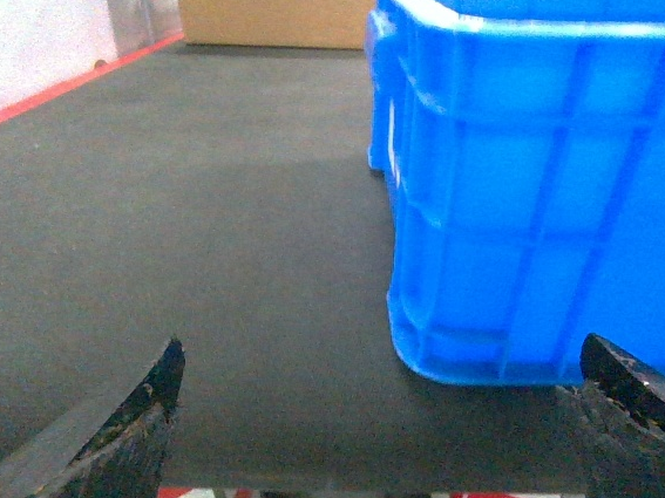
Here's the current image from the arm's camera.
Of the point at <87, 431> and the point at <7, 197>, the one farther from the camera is the point at <7, 197>.
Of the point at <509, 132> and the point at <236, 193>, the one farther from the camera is the point at <236, 193>.
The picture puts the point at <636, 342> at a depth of 8.8in.
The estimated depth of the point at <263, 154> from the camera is 20.2in.
